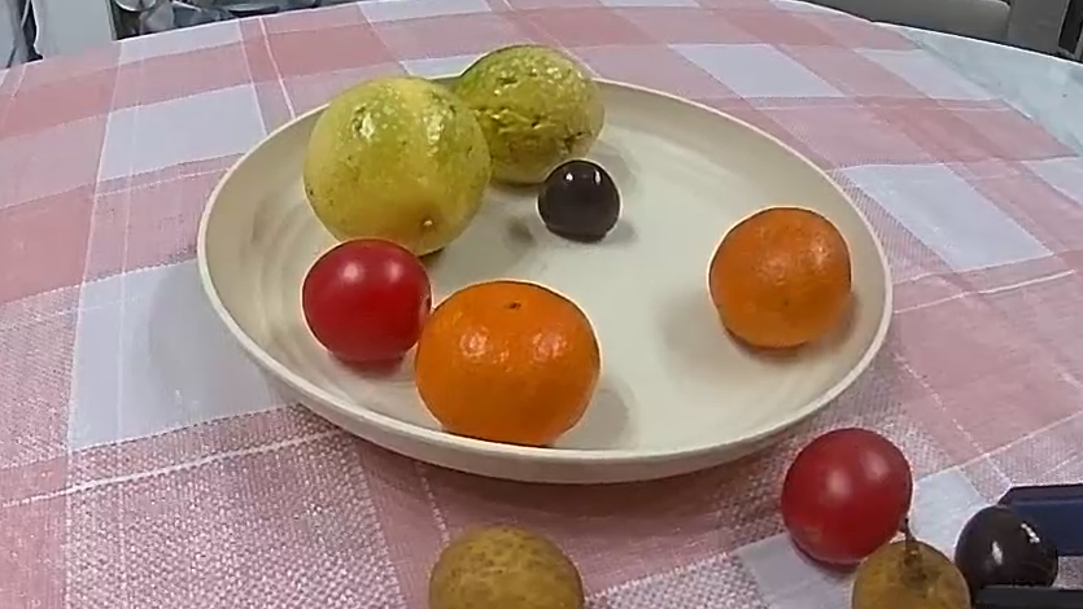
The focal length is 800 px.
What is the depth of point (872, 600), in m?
0.14
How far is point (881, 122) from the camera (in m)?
0.35
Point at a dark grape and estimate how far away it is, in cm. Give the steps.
Location: (580, 198)
Edge pixels: (541, 190), (619, 210)
Apparent span = √((619 - 541)² + (210 - 190)²) = 81 px
Actual span ≈ 2.5 cm
Distance = focal length × actual span / apparent span = 800 × 2.5 / 81 = 24.7 cm
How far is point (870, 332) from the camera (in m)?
0.19
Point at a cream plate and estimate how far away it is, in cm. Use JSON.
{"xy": [689, 397], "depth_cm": 19.7}
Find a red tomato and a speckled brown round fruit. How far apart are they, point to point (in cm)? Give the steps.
Red tomato: pixel (365, 292), depth ≈ 18.4 cm
Speckled brown round fruit: pixel (501, 590), depth ≈ 13.3 cm
Gap in the image plane ≈ 6.6 cm
Depth gap = 18.4 - 13.3 = 5.1 cm
Straight-line distance = √(gap in the image plane² + depth gap²) = √(6.6² + 5.1²) = 8.3 cm
